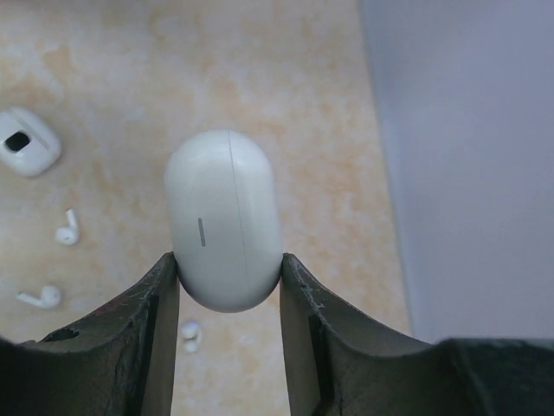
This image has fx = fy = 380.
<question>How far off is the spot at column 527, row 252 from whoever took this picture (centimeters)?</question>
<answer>49 centimeters</answer>
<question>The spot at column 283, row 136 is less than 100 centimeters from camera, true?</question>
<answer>yes</answer>
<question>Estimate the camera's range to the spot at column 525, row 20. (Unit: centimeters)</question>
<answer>48 centimeters</answer>
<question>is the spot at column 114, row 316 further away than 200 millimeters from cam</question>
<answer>no</answer>
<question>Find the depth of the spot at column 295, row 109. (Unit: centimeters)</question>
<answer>50 centimeters</answer>
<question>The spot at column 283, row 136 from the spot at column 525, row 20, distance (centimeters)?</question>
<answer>33 centimeters</answer>
